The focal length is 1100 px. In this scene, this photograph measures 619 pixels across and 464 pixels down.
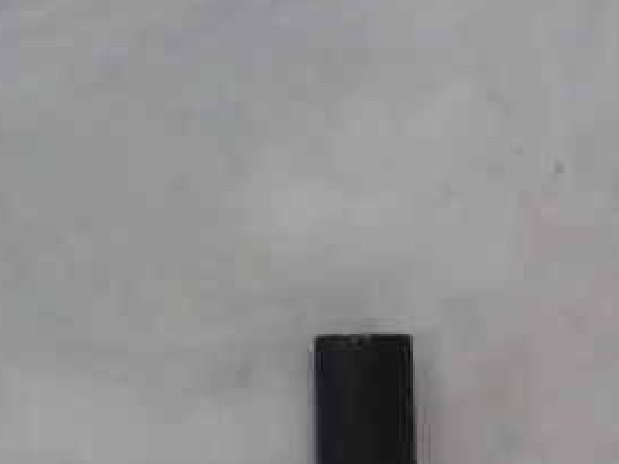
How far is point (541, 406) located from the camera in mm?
196

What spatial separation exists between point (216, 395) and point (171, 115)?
0.052 metres

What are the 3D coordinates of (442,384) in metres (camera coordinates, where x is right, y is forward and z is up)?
(0.024, 0.196, -0.027)

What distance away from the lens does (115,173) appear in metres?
0.199

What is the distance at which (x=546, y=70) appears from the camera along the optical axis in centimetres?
20.1

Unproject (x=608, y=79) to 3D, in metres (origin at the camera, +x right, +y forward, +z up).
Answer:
(0.052, 0.201, 0.026)

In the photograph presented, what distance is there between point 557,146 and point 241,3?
0.062 meters

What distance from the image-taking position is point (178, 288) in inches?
7.77

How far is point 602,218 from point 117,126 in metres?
0.088

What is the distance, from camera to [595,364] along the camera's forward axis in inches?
7.74

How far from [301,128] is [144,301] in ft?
0.139

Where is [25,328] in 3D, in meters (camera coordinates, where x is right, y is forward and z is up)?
(-0.052, 0.197, -0.018)

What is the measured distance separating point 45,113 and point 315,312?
0.202 ft

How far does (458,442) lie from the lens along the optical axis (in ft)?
0.640

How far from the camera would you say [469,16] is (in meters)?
0.202

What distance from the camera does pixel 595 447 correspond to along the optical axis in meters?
0.195

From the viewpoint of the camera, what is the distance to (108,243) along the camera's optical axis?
0.650ft

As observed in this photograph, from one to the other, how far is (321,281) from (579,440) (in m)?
0.053
